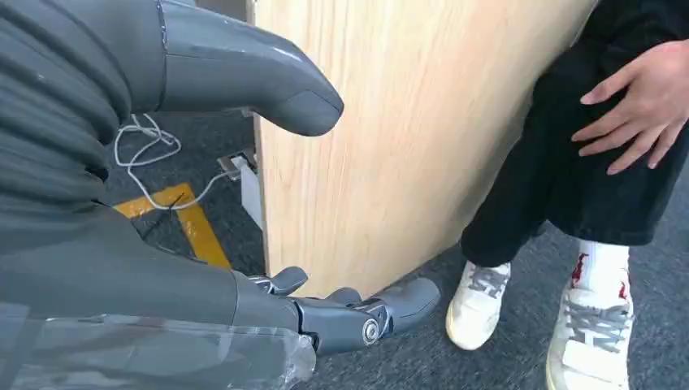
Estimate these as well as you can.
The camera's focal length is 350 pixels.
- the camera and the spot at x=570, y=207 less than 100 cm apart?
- Yes.
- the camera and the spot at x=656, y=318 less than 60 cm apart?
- No.
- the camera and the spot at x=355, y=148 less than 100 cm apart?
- Yes.
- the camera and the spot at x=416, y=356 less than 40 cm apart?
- No.
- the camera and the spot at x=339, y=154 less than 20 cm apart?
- No.
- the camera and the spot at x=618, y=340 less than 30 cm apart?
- No.
